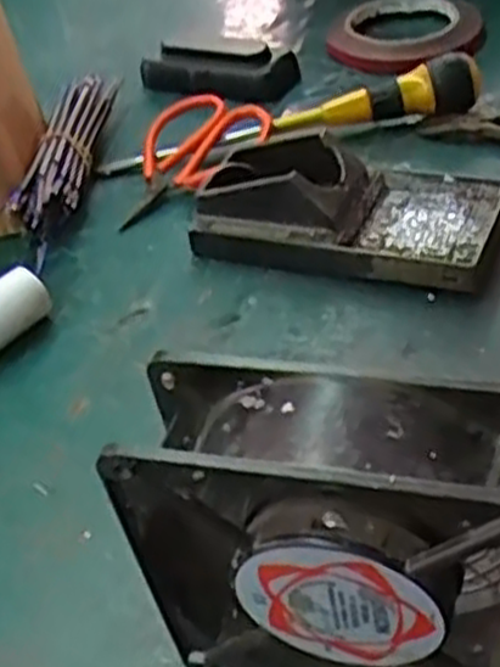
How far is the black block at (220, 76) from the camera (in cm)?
62.1
